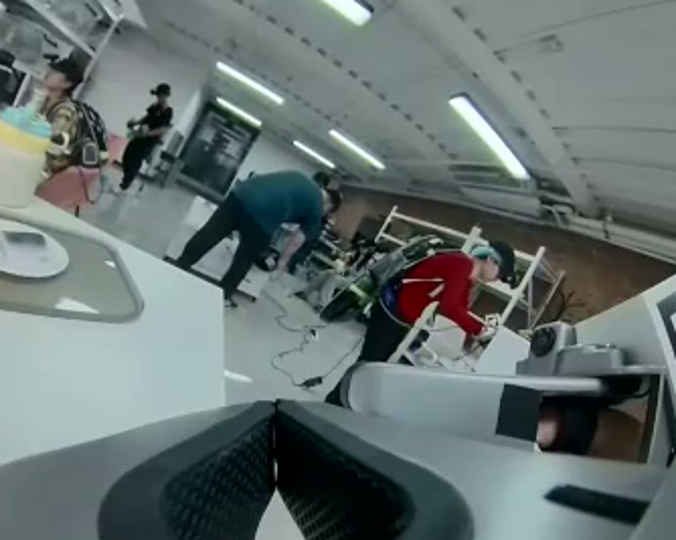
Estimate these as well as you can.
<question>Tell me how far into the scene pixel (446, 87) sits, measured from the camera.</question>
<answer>About 9.3 ft.</answer>
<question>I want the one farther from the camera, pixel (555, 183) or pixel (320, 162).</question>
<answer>Pixel (320, 162).</answer>
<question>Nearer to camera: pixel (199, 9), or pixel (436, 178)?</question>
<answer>Pixel (199, 9) is closer to the camera.</answer>
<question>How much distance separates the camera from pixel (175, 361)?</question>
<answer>Roughly 1.1 ft.</answer>
